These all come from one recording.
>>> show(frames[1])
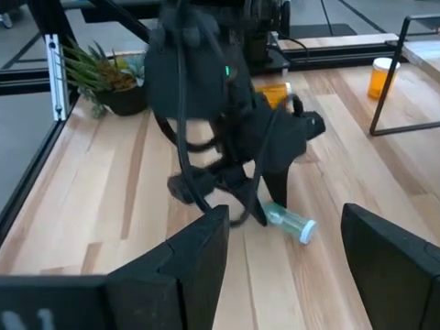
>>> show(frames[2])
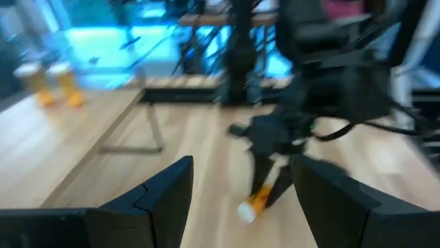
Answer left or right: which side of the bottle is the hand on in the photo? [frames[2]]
Right
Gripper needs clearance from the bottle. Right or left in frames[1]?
Left
